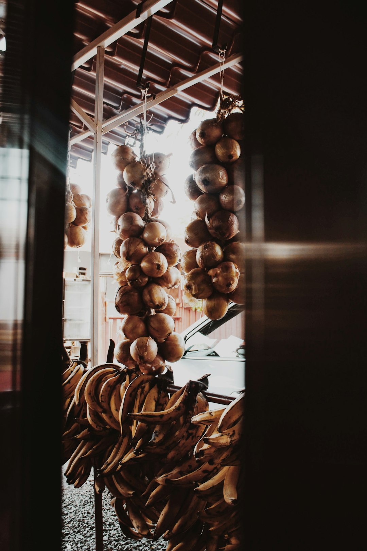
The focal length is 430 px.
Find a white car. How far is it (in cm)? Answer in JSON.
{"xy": [215, 353], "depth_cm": 397.5}
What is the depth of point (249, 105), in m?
1.28
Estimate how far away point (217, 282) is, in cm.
219.9
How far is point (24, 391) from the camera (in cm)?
156.7
